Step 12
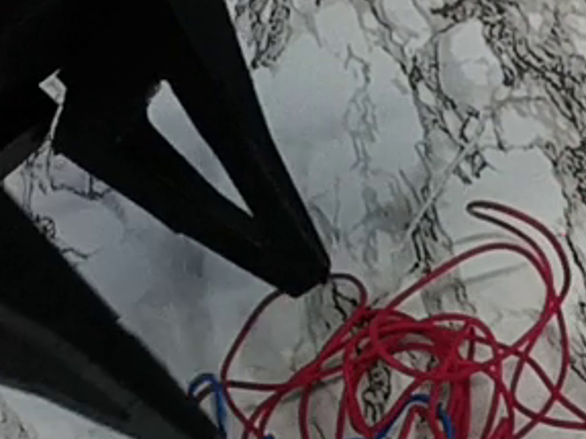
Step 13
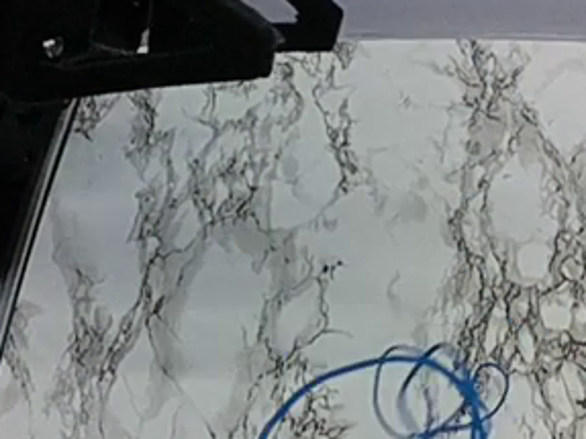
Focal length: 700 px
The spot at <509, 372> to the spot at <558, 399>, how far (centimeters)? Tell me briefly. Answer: It's about 3.4 centimeters.
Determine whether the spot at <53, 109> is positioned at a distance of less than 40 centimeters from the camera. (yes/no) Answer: No.
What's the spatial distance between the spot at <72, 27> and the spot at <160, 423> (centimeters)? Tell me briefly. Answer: 27.2 centimeters
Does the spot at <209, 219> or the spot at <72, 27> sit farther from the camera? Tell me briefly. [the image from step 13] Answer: That would be the spot at <209, 219>.
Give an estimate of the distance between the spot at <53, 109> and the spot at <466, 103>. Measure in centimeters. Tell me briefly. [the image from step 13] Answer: Straight line: 34.9 centimeters.
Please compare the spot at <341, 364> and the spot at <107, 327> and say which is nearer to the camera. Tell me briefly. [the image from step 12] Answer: Closer: the spot at <107, 327>
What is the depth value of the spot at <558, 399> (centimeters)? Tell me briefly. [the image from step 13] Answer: About 39.1 centimeters from the camera.
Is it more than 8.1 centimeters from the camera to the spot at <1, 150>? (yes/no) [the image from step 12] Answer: Yes.
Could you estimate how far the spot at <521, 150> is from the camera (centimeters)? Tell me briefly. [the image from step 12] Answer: The depth is 22.5 centimeters.
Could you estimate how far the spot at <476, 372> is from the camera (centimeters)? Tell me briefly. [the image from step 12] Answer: 19.7 centimeters or so.
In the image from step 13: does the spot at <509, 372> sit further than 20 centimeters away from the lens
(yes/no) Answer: Yes.
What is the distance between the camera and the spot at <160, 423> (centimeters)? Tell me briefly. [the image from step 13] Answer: The depth is 40.2 centimeters.
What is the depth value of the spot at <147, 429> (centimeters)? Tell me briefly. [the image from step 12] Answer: I'd say 12.6 centimeters.
